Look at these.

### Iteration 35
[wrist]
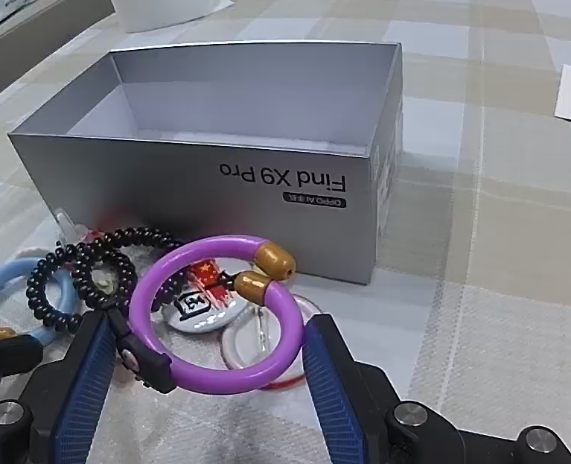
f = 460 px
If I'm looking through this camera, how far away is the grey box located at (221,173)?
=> 16.9 cm.

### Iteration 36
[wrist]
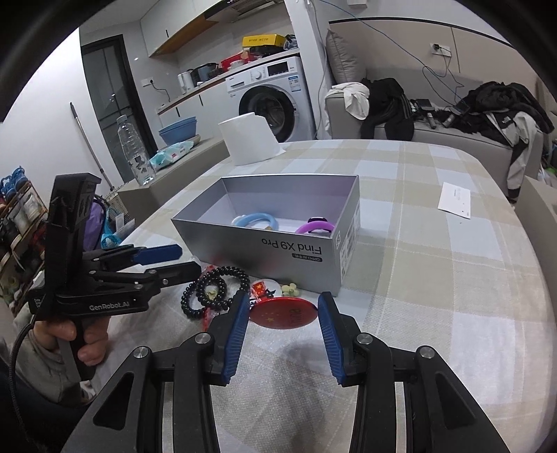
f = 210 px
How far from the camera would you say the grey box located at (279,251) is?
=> 16.3 cm.
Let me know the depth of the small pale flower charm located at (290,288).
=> 18.0 cm.
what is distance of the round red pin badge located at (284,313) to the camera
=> 11.8 cm.

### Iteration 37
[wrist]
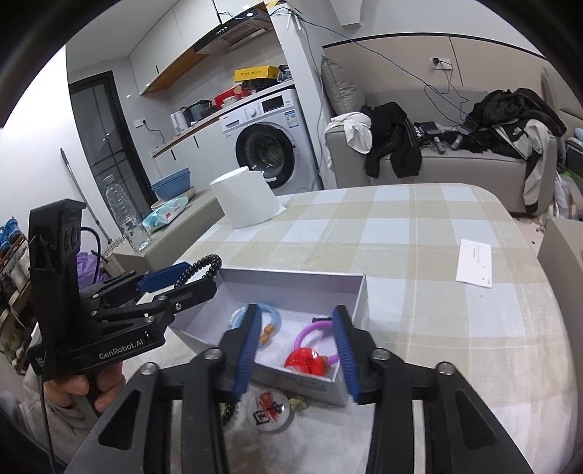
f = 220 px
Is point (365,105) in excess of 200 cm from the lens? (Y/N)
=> N.
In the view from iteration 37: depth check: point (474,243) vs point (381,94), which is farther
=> Point (381,94).
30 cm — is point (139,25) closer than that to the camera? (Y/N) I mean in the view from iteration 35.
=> N.
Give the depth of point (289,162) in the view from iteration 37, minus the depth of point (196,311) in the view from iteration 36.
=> 113.8 cm.
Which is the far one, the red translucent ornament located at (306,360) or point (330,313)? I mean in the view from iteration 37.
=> Point (330,313).
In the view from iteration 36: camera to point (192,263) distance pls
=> 18.3 cm.
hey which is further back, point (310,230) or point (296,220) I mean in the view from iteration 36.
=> Point (296,220).
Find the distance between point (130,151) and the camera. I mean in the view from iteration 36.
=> 43.6 cm.
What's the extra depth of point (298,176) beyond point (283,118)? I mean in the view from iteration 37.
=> 20.8 cm.
